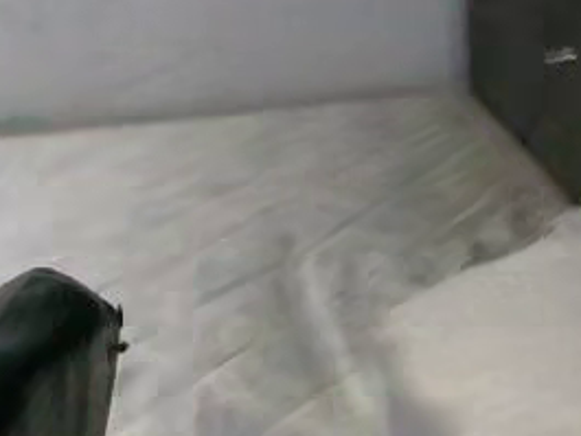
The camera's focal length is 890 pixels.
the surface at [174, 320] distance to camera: 34.4 inches
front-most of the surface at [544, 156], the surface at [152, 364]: the surface at [152, 364]
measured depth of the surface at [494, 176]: 43.9 inches
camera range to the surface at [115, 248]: 40.5 inches
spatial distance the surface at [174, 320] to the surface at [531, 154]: 20.7 inches
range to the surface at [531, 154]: 44.6 inches
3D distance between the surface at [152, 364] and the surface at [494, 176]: 20.5 inches
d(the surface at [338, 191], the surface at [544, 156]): 10.0 inches
